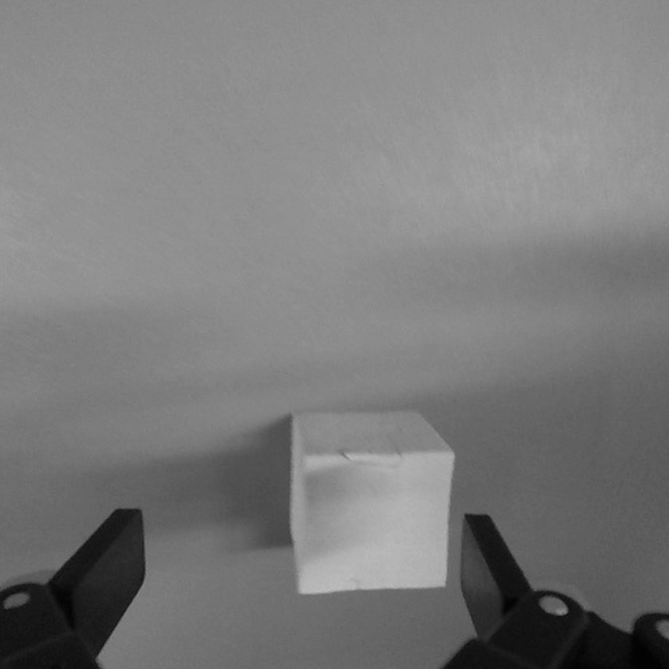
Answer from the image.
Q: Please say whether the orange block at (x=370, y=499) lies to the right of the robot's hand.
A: Yes.
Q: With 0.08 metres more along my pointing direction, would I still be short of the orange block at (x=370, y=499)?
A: No.
